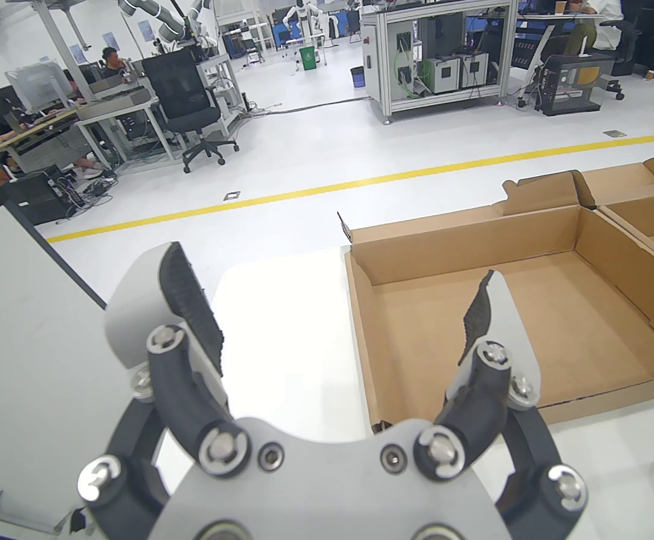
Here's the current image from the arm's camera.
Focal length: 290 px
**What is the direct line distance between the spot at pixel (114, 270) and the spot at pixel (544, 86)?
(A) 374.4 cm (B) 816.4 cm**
A

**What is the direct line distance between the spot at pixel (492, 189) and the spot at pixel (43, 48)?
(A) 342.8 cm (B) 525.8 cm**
B

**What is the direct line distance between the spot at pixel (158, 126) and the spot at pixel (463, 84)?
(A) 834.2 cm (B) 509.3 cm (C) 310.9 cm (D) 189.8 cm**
C

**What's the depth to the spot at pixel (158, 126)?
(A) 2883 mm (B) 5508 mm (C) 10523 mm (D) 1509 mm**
A

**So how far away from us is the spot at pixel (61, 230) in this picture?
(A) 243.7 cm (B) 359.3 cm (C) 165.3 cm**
A

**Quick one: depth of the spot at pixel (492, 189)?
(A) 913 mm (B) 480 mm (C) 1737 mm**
C

